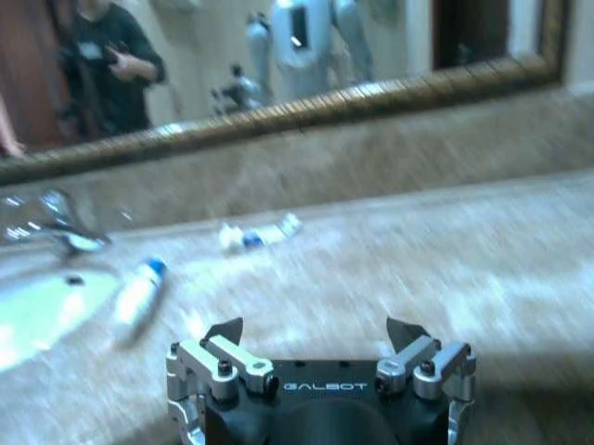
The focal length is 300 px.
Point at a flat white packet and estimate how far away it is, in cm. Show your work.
Position in the image: (261, 233)
Edge pixels: (218, 238), (299, 226)
Size in pixels = sqrt((299 - 218)^2 + (238 - 226)^2) = 82 px
True size ≈ 15.9 cm
Distance = focal length * true size / size in pixels = 300 * 15.9 / 82 = 58.2 cm
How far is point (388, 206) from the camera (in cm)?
61.7
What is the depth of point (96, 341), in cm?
40.5
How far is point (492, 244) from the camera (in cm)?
43.4
